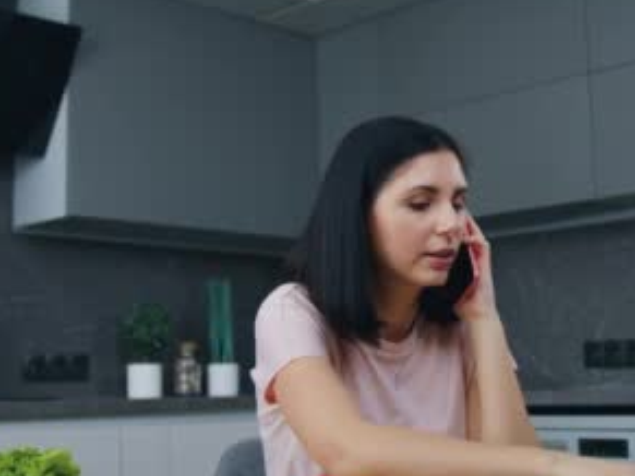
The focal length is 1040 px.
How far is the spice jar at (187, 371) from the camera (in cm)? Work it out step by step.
Edges: (188, 340), (187, 396)
True span ≈ 19.5 cm
Span in the image = √((188 − 187)² + (396 − 340)²) = 56 px
Distance = focal length × true span / span in the image = 1040 × 19.5 / 56 = 362.1 cm
